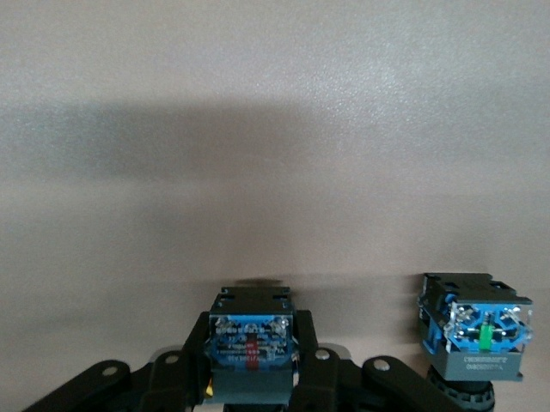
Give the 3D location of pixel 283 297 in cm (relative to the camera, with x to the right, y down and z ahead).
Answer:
(0.3, 4.0, 14.6)

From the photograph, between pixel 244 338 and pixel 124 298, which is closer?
pixel 244 338

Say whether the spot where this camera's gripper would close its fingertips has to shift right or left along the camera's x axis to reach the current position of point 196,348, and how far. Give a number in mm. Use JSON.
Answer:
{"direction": "left", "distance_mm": 20}

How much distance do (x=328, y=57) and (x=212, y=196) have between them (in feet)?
0.247

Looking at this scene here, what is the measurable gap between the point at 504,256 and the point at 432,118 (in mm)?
77

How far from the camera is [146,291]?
0.159m

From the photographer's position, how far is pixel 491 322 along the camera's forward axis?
13.5 centimetres

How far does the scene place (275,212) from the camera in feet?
0.491

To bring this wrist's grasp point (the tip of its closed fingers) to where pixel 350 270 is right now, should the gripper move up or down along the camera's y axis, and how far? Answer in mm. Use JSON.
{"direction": "up", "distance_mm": 30}

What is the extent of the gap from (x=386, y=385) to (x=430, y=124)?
10.3 centimetres

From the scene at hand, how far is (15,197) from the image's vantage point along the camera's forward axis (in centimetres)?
14.6

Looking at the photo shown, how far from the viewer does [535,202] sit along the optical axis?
0.150 metres

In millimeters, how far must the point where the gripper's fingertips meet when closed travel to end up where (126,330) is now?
64

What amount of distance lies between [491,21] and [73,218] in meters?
0.194

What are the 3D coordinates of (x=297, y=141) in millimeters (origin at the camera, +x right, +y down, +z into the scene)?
(9, -28, 141)

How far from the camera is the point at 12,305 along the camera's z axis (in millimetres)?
161

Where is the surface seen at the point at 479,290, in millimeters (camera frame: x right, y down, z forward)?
(87, 36, 143)

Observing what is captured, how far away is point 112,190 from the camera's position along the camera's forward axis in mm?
146

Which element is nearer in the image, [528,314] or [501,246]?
[528,314]

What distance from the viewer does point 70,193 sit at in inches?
5.75

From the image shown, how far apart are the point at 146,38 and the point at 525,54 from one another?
5.97 inches

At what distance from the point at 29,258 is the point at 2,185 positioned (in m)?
0.035

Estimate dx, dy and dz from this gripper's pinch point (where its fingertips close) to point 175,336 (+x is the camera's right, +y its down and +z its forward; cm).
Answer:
(-4.0, 0.5, 0.3)

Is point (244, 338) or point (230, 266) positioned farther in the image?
point (230, 266)

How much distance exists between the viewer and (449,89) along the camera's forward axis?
5.36 inches
